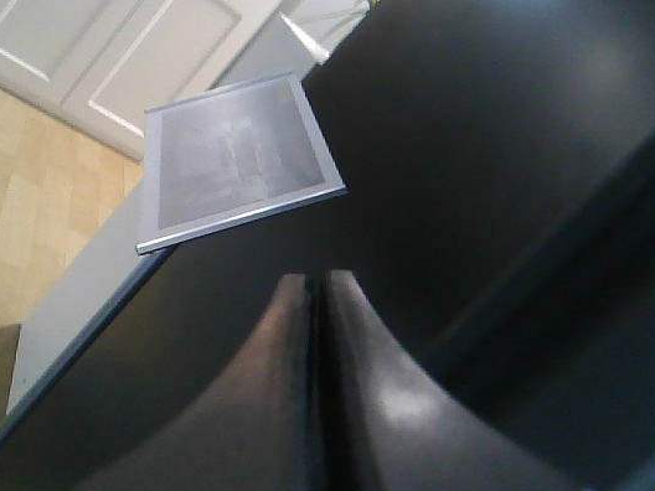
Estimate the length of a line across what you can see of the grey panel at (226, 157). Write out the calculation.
True size ≈ 20.6 cm
Edge pixels: (142, 183), (319, 129)
Size in pixels = sqrt((319 - 142)^2 + (183 - 129)^2) = 185 px
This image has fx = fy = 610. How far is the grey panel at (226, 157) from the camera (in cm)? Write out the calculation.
Distance from the camera = focal length * true size / size in pixels = 610 * 20.6 / 185 = 67.9 cm
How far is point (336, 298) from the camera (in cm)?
10.6
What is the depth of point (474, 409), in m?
0.571
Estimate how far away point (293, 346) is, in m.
0.089
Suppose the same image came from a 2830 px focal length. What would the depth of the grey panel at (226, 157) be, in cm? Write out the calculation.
Distance from the camera = focal length * true size / size in pixels = 2830 * 20.6 / 185 = 315.1 cm
